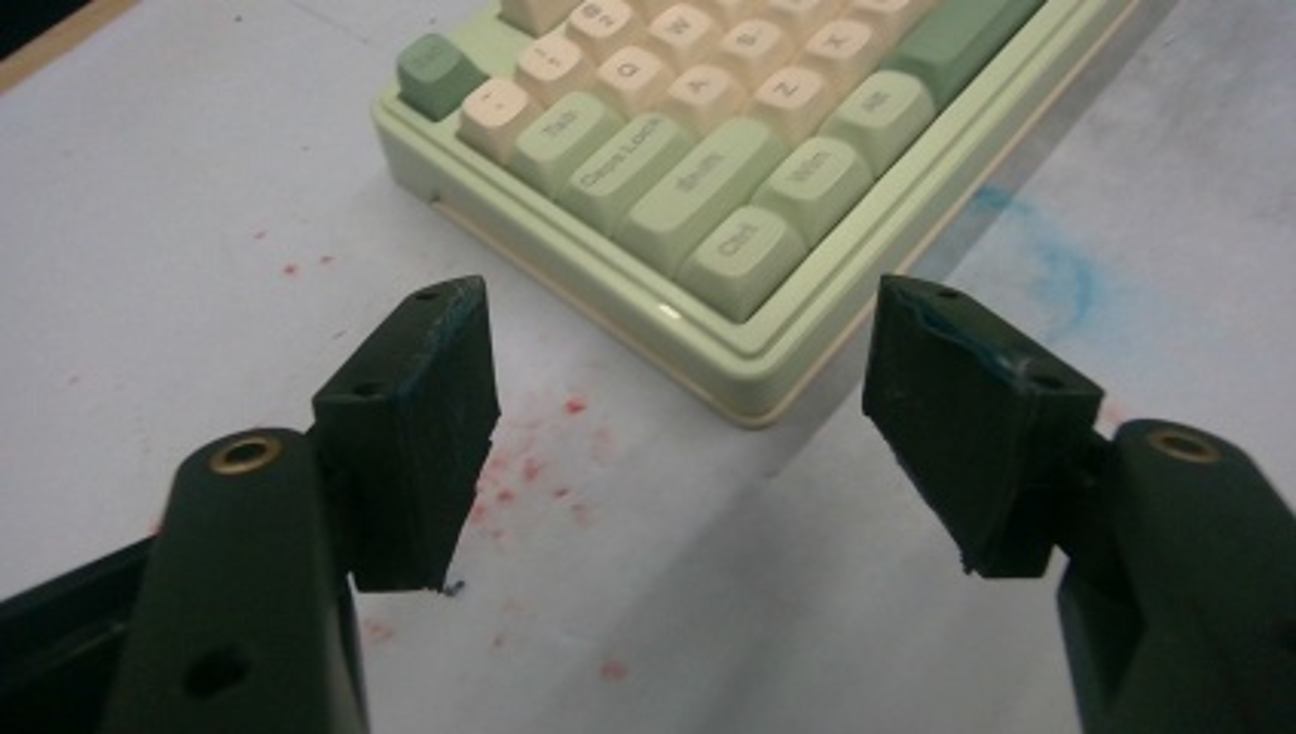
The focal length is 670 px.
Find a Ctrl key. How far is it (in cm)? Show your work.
Location: (750, 255)
Endpoints: (705, 302), (782, 218)
Size in pixels = sqrt((782 - 705)**2 + (302 - 218)**2) = 114 px
Physical size ~ 2.3 cm
Distance = focal length * physical size / size in pixels = 670 * 2.3 / 114 = 13.5 cm
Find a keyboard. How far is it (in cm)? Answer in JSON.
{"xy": [713, 157], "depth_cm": 14.5}
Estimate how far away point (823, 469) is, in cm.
13.7
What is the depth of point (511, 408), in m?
0.160
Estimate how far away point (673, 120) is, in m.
0.156
